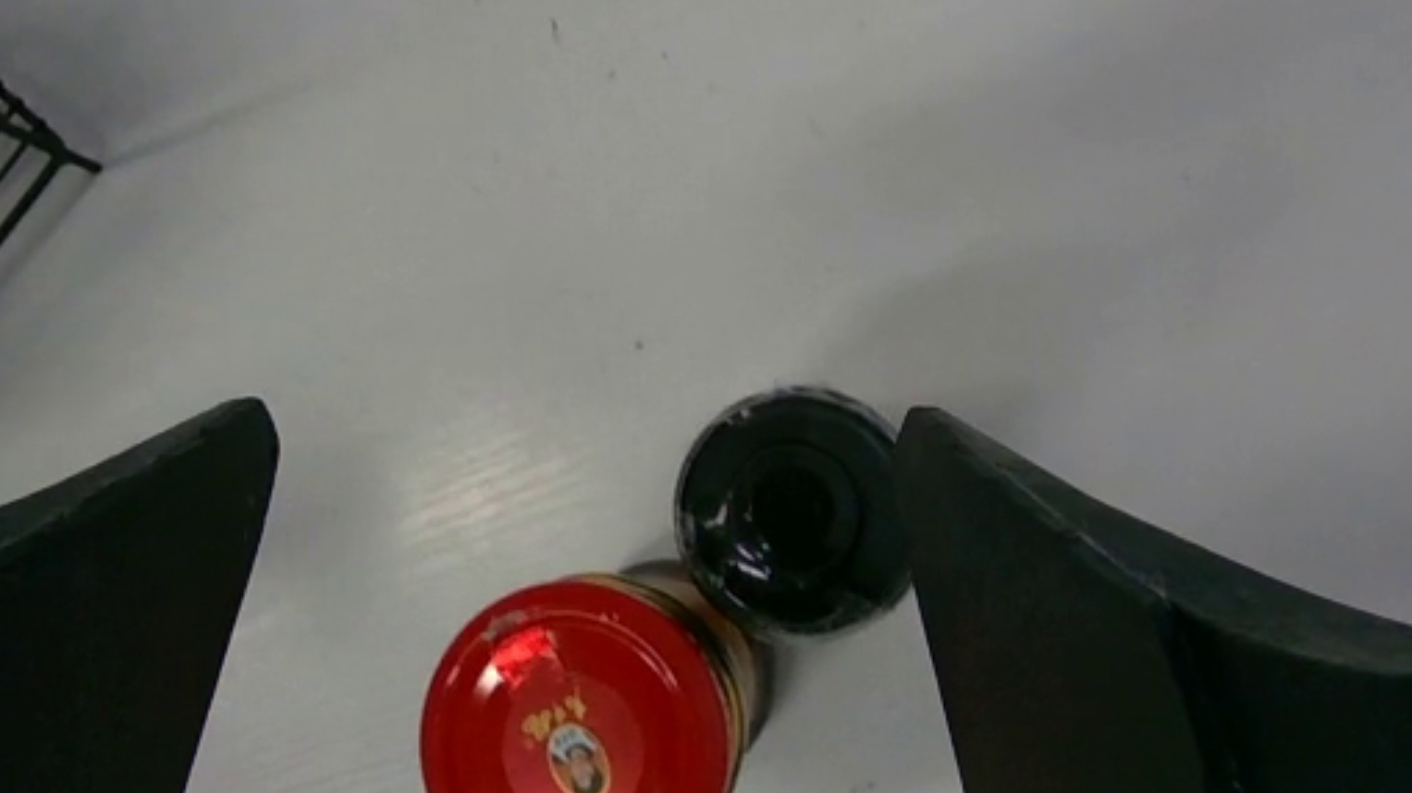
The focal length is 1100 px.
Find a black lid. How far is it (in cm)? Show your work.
Position in the image: (791, 536)
Edges: (773, 393), (803, 632)
Size in pixels = √((803 − 773)² + (632 − 393)²) = 241 px
Physical size ≈ 5.3 cm
Distance from the camera = focal length × physical size ÷ size in pixels = 1100 × 5.3 ÷ 241 = 24.2 cm
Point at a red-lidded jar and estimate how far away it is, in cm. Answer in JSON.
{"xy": [600, 702], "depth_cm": 22.0}
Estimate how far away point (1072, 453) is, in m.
0.335
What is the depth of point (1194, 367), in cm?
33.3
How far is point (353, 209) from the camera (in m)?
0.402
